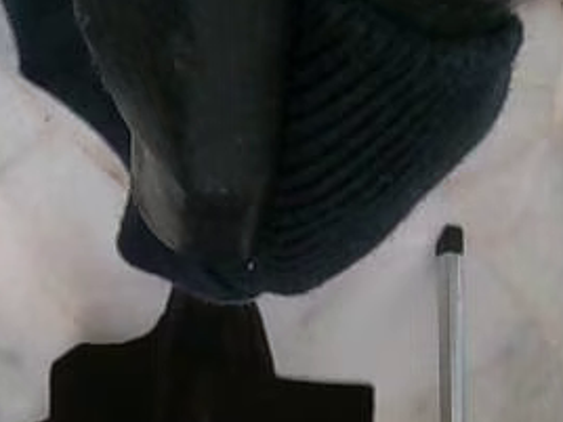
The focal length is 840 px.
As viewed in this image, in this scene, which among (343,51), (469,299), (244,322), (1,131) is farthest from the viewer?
(469,299)

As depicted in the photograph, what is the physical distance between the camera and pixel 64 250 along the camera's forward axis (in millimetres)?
898

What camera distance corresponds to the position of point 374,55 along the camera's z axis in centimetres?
8.6

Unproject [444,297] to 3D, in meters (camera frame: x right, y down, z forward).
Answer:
(0.175, 0.094, 0.922)

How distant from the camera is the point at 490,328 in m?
1.032

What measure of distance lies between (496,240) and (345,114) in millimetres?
927

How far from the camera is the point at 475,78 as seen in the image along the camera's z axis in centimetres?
8.6

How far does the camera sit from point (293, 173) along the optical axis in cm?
8.5

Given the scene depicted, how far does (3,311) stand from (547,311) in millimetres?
643

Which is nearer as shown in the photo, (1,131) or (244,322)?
(244,322)

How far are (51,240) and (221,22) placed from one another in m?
0.840

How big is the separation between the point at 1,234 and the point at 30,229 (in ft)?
0.104

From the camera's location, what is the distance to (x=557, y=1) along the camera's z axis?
0.881 meters

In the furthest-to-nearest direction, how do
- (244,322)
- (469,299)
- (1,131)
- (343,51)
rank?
(469,299)
(1,131)
(244,322)
(343,51)

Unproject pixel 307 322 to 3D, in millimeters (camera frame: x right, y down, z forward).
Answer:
(30, 131, 983)

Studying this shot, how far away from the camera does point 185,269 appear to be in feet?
0.341

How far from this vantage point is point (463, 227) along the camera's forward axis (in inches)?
37.99

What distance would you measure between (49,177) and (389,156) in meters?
0.814

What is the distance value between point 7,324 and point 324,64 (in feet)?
2.984

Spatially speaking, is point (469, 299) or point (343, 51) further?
point (469, 299)

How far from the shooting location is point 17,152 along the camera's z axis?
0.842 meters

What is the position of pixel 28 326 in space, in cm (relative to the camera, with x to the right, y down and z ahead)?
(-28.8, 13.1, 93.4)
